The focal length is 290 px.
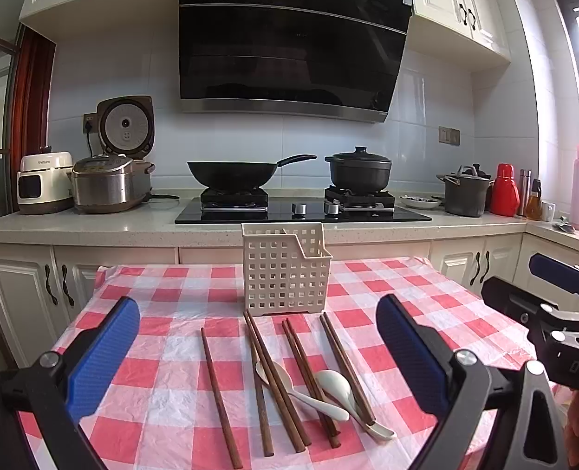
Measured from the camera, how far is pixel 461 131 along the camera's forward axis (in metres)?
1.421

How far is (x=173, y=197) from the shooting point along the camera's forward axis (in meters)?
1.107

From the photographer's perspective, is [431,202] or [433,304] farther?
[431,202]

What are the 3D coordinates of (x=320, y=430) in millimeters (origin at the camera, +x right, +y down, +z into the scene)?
(38, 208, 254)

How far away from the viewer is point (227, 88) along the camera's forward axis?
3.269 feet

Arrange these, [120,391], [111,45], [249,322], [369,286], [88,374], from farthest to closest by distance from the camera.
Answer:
[111,45], [369,286], [249,322], [120,391], [88,374]

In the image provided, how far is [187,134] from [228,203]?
1.589 ft

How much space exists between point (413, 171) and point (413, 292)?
3.379 feet

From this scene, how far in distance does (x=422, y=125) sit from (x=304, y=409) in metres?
1.509

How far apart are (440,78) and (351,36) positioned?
29.96 inches

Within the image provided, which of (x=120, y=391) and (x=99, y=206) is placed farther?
(x=99, y=206)

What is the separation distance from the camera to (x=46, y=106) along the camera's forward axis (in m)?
0.905

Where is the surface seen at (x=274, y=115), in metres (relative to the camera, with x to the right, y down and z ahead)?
(-0.060, -0.526, 1.193)

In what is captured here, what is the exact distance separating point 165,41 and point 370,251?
1.216m

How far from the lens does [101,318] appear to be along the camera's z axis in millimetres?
410

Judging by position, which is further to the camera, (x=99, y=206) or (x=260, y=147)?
(x=260, y=147)

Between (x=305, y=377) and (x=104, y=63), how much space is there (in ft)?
4.723

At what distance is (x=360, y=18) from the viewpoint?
0.854m

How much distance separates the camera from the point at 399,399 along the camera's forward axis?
0.293m

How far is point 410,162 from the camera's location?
4.592 ft

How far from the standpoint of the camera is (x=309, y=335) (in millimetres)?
434

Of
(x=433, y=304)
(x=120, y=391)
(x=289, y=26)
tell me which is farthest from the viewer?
(x=289, y=26)

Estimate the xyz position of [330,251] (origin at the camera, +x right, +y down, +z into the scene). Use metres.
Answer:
(0.110, 0.043, 0.755)
